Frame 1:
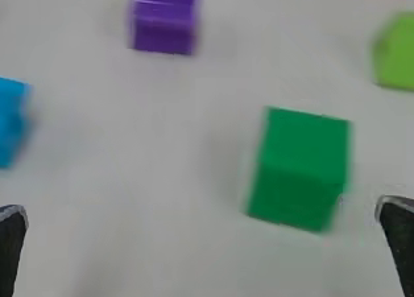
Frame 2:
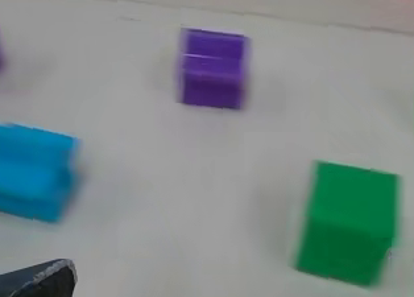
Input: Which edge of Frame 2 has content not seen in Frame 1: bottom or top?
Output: Top.
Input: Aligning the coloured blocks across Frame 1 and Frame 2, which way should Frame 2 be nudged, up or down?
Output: Up.
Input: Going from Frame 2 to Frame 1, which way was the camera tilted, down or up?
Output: Down.
